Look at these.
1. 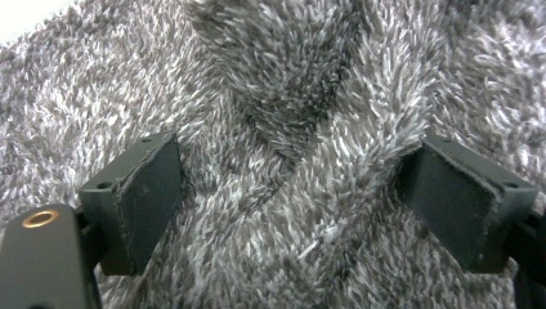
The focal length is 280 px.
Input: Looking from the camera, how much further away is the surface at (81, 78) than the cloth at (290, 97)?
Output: Looks like 3cm.
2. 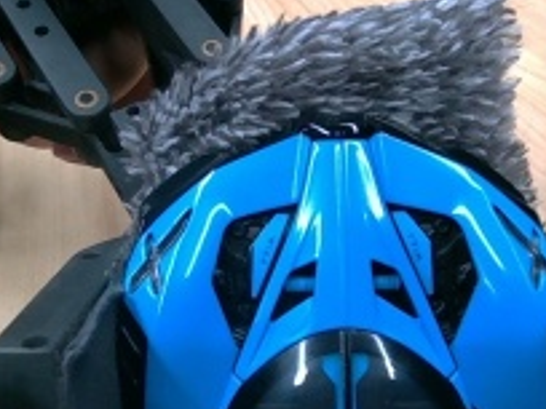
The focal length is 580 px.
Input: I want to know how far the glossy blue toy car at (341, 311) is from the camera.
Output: Estimated at 7cm.
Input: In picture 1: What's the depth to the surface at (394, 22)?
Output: About 9cm from the camera.
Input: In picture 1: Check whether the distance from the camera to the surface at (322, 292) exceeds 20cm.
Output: No
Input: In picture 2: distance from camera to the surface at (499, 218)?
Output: 8cm, roughly.
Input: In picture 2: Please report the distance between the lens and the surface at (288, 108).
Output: Somewhere near 9cm.
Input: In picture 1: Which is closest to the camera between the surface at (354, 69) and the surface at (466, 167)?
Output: the surface at (466, 167)
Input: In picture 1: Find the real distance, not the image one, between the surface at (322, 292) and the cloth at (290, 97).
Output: Around 6cm.
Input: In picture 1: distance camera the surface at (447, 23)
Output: The depth is 10cm.
